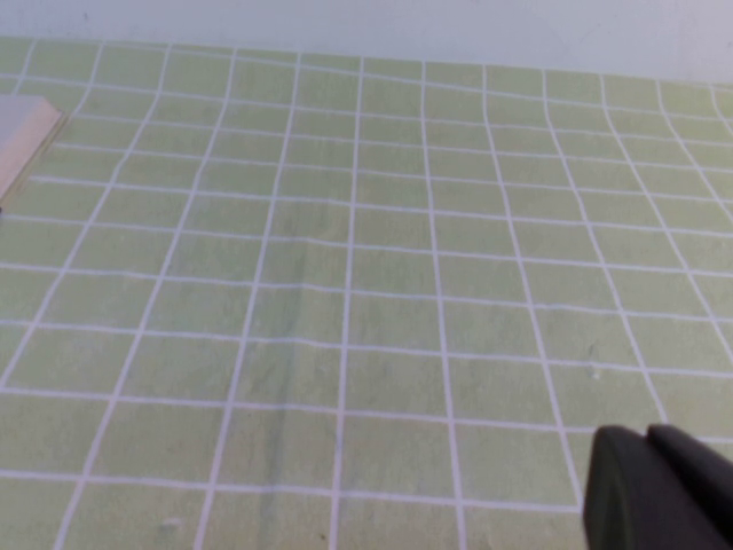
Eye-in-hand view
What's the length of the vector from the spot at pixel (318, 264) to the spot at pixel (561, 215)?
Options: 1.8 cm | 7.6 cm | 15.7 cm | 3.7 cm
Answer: 15.7 cm
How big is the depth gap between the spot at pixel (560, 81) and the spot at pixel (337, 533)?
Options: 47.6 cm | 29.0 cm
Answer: 29.0 cm
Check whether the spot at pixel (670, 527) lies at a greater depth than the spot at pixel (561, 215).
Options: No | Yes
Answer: No
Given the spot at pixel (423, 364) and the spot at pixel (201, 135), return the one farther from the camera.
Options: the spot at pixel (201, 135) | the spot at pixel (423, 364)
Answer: the spot at pixel (201, 135)
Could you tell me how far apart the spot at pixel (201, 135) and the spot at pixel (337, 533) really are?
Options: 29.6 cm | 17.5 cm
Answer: 29.6 cm
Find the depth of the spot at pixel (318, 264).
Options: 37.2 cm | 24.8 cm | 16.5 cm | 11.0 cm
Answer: 37.2 cm
